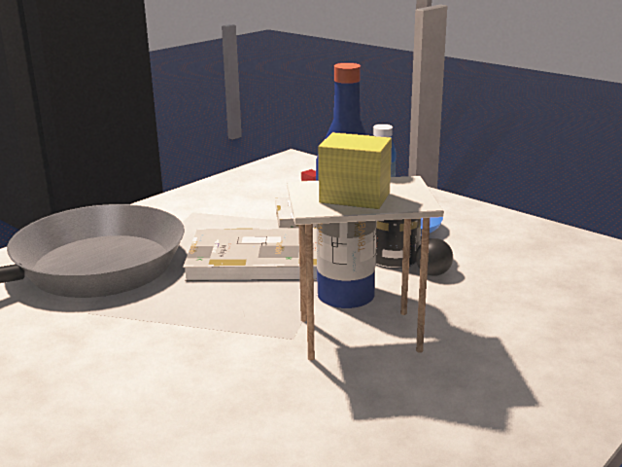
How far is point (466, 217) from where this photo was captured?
4.106 ft

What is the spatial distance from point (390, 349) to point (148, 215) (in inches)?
18.69

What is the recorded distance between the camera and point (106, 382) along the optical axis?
2.779 feet

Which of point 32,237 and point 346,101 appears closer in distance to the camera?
point 346,101

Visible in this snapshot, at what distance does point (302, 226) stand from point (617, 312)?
41.5 cm

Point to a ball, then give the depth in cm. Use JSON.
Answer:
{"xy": [436, 257], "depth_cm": 103.5}

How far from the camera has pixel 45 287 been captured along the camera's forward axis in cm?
102.6

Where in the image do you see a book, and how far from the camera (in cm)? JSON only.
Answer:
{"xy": [246, 255], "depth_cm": 108.3}

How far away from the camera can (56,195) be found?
2.742m

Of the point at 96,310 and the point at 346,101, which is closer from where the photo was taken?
the point at 346,101

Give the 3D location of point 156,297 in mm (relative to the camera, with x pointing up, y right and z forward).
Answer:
(-84, -202, 1021)

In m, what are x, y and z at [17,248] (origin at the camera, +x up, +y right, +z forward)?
(-0.021, -0.408, 1.086)

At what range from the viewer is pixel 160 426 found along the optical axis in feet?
2.548

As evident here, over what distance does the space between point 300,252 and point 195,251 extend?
9.16 inches

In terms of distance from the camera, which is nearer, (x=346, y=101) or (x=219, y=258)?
(x=346, y=101)

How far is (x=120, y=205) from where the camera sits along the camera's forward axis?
1.198 m

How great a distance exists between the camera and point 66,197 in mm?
2704

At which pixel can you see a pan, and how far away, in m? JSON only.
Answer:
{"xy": [81, 253], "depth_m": 1.137}

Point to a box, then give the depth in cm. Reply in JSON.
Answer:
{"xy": [355, 170], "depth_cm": 80.7}

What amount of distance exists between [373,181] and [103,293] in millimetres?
422

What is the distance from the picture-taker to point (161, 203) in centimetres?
132.3
